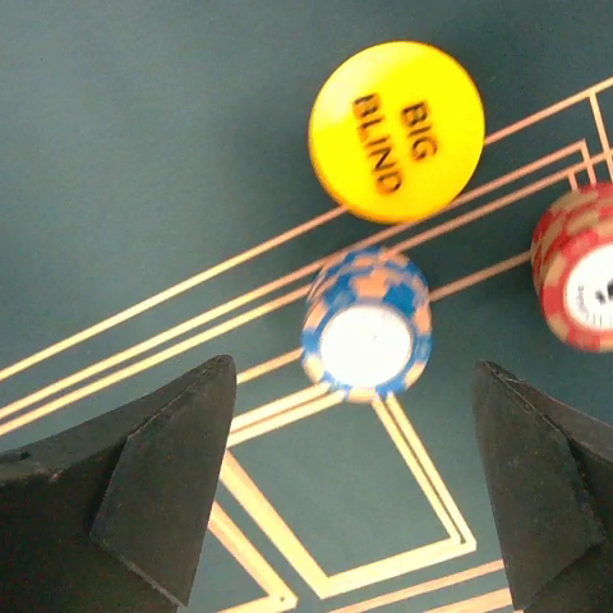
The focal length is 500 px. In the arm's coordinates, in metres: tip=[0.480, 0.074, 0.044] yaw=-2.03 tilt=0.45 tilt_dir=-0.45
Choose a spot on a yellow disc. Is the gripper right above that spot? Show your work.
Yellow disc: at (396, 130)
Going straight down, the gripper lands at: (353, 361)
Offset right in the picture ≈ 0.011 m
Offset up in the picture ≈ 0.065 m
Picture right, in the arm's axes = (cos(yaw), sin(yaw)) = (cos(-2.03), sin(-2.03)) = (-0.443, -0.896)
Picture up, in the arm's axes = (-sin(yaw), cos(yaw)) = (0.896, -0.443)
Move = offset right * picture right + offset up * picture up = 0.011 * (-0.443, -0.896) + 0.065 * (0.896, -0.443) = (0.053, -0.039) m
Goal = tip + move = (0.480, 0.074) + (0.053, -0.039) = (0.533, 0.035) m
Distance to move = sqrt(0.053^2 + (-0.039)^2) = 0.066 m
Lined up (within 0.02 m)? 0.066 >= 0.02, so no
